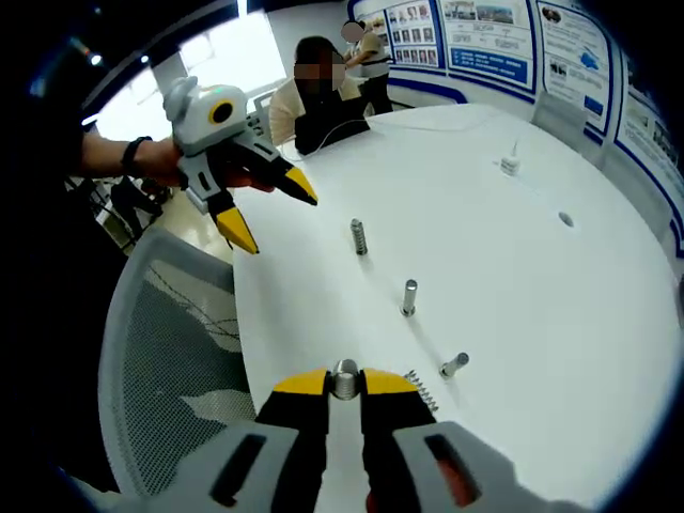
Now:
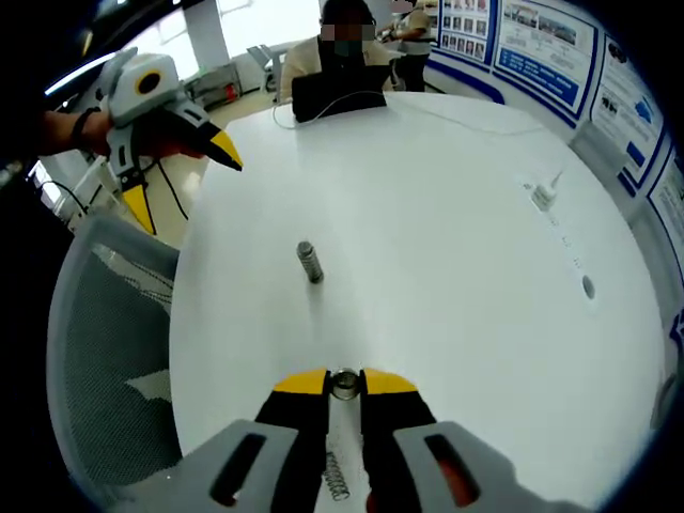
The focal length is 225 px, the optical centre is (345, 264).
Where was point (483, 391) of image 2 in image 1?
[507, 300]
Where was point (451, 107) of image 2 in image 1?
[422, 118]
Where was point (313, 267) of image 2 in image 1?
[360, 241]
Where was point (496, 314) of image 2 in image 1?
[496, 249]
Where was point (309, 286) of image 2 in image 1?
[358, 257]
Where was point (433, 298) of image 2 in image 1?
[447, 247]
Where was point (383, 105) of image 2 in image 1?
[367, 129]
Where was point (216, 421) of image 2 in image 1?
hidden
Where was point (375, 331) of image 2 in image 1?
[415, 276]
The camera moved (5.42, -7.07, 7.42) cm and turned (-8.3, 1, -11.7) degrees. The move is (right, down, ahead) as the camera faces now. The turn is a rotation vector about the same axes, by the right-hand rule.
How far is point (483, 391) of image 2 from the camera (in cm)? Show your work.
Same point in image 1: (507, 300)
Lens distortion: too large to triangulate
Depth by eye ≈ 16.0 cm
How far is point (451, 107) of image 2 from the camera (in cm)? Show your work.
Same point in image 1: (422, 118)
Lens distortion: too large to triangulate
Depth by eye ≈ 47.1 cm
